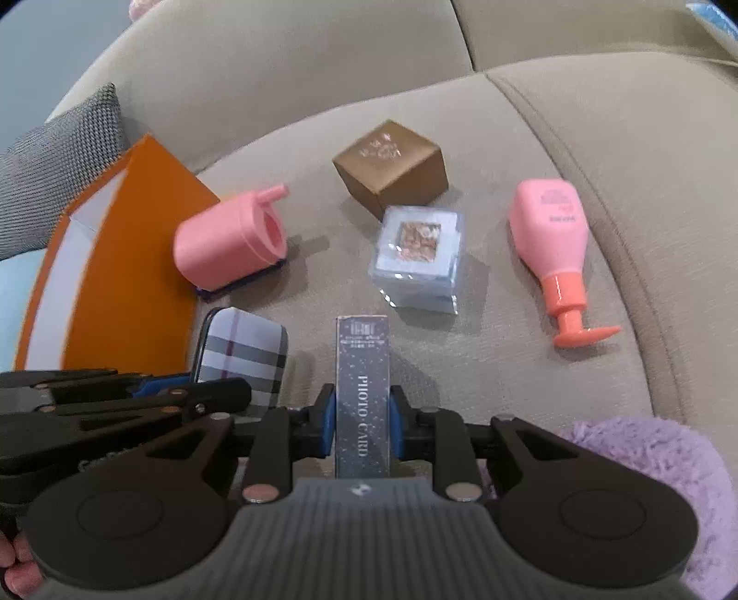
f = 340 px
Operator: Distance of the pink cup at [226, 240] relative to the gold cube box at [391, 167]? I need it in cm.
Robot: Best guess: 12.0 centimeters.
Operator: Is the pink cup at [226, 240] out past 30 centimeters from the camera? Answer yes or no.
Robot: no
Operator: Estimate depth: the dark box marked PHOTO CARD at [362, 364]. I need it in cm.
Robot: Close to 13.1 centimeters.
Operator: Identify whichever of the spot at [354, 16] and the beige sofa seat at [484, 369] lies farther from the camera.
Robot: I'd go with the spot at [354, 16].
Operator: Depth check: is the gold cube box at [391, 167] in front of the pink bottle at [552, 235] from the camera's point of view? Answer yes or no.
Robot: no
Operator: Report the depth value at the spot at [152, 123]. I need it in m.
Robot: It's 0.390 meters away.
